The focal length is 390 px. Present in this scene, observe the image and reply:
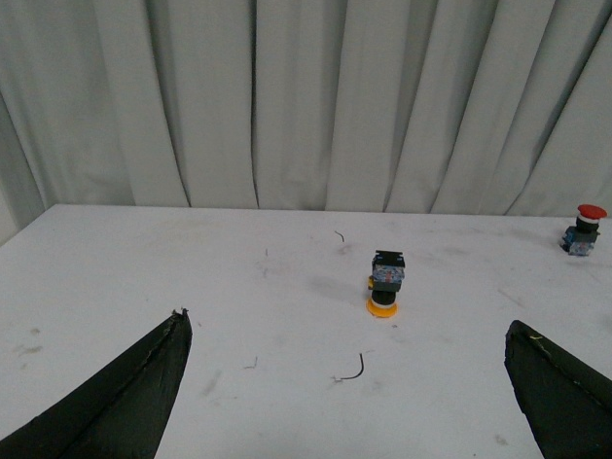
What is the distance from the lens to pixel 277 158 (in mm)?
638

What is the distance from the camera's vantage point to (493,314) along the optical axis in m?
0.483

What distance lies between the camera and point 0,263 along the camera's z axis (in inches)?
21.43

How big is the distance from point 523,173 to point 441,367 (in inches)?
16.18

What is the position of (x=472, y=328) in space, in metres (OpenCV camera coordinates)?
(0.199, 0.118, 0.460)

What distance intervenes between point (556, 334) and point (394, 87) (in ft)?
1.272

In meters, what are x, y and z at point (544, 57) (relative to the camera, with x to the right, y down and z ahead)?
(0.337, -0.243, 0.545)

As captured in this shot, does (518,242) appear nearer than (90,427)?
No

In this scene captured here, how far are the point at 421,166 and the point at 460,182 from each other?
0.076 meters

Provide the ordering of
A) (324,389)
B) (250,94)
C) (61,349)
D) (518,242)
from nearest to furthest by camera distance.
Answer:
(324,389), (61,349), (250,94), (518,242)

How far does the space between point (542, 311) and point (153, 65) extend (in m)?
0.620

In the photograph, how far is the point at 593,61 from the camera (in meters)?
0.548

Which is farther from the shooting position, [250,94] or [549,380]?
[250,94]

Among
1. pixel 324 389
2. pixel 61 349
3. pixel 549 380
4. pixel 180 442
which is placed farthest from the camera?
pixel 61 349

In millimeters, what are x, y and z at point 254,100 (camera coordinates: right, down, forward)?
(-78, -195, 589)

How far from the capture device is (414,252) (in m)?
0.600

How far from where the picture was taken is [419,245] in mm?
618

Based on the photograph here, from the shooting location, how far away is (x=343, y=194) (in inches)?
26.65

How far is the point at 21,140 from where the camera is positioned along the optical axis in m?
0.618

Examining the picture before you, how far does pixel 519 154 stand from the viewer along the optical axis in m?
0.630

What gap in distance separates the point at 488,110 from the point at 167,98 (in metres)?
0.482

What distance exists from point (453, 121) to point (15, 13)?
0.637 metres

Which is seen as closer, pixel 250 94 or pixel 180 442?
pixel 180 442
